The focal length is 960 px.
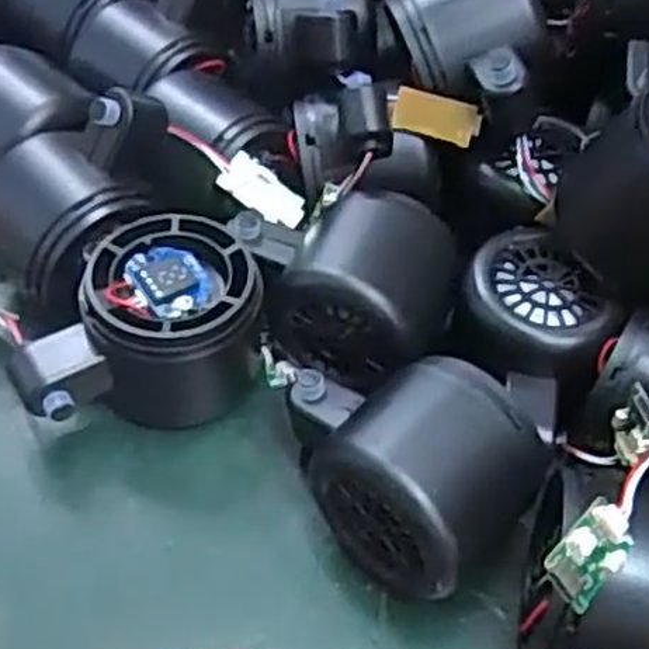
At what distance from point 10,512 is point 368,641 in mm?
123

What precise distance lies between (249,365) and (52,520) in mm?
84

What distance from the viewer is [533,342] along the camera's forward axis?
12.23 inches

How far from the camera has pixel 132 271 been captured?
1.055 feet

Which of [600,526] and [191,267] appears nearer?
[600,526]

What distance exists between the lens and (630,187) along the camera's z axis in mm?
303

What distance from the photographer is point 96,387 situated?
0.321 metres

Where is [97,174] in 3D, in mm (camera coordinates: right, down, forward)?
(-79, -52, 338)

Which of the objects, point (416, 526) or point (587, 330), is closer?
point (416, 526)

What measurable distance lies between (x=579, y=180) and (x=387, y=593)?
150 millimetres

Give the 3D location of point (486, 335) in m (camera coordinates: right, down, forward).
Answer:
(0.055, 0.003, 0.323)

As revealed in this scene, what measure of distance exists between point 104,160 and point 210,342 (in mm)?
83

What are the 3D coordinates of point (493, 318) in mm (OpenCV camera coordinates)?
(57, -2, 321)

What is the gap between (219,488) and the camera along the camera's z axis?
32.8cm

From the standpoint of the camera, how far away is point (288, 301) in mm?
328

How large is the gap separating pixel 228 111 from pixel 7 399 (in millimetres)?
133

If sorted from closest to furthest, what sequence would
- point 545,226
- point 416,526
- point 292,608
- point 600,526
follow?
point 600,526, point 416,526, point 292,608, point 545,226

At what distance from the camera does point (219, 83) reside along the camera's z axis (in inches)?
15.01

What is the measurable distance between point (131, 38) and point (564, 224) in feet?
0.659

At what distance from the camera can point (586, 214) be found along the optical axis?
12.61 inches

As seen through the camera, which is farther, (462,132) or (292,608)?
(462,132)

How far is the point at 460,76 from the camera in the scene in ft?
1.146

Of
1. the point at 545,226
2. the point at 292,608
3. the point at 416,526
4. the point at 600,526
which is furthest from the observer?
the point at 545,226
